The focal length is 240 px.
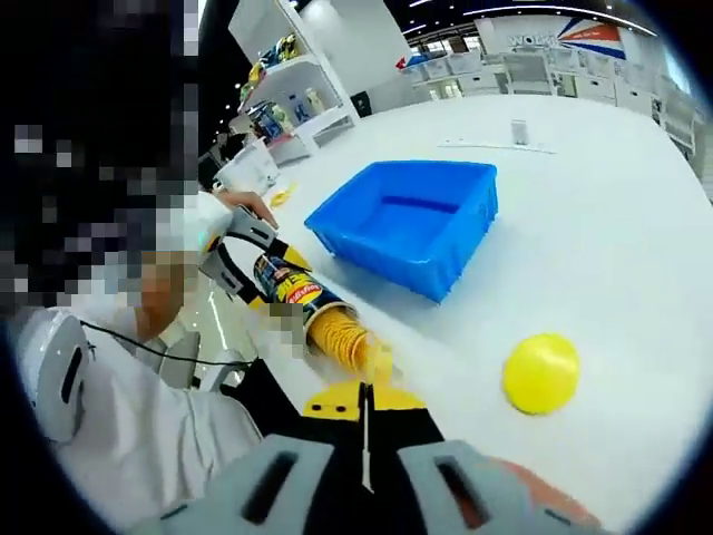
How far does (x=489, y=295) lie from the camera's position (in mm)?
217

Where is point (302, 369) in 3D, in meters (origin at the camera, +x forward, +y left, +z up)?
(0.258, 0.080, -0.124)

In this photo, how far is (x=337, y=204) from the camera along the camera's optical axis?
1.185 feet

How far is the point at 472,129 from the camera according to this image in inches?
19.78

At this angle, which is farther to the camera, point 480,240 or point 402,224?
point 402,224

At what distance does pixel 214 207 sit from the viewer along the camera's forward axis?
8.13 inches

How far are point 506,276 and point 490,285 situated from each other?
2.1cm

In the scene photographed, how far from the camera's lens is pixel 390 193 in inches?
15.95

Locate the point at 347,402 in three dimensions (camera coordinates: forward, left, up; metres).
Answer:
(0.082, 0.009, -0.054)

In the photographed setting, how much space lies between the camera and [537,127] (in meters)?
0.391

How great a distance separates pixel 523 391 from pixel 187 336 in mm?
1536

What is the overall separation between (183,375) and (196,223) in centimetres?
122.0

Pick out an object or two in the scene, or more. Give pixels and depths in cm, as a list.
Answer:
- yellow lid (540, 375): 13.8 cm

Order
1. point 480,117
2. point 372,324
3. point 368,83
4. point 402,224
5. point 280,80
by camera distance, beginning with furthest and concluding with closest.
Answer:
point 368,83, point 280,80, point 480,117, point 402,224, point 372,324

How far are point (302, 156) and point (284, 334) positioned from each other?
112.5cm

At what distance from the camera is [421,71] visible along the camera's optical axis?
1.868 metres

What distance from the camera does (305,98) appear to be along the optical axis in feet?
3.619

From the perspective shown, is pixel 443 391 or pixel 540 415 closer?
pixel 540 415
